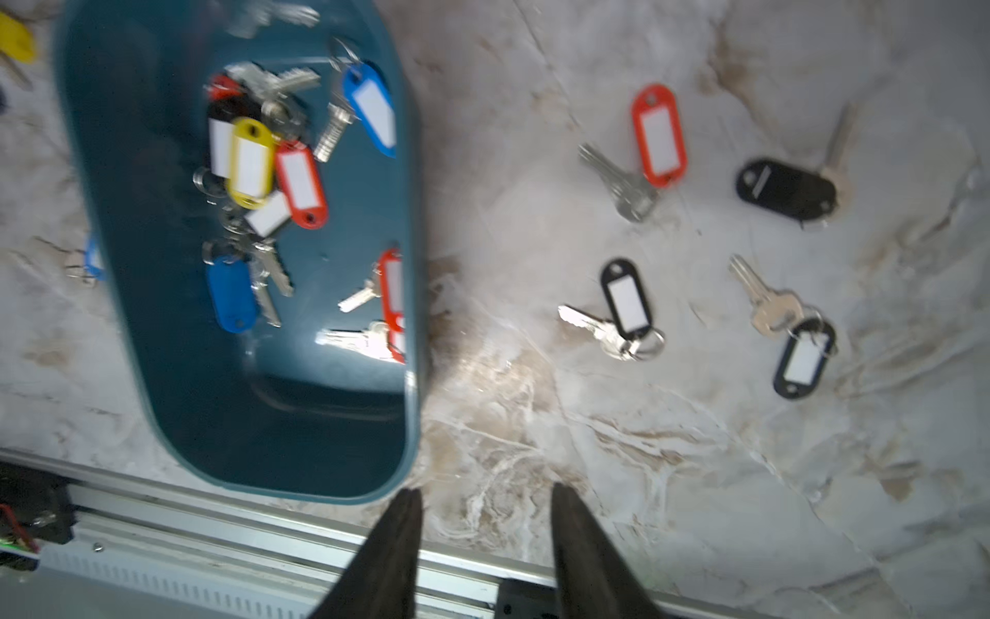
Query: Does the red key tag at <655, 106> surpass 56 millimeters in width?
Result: No.
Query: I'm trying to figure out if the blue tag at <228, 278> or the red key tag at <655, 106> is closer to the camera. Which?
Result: red key tag
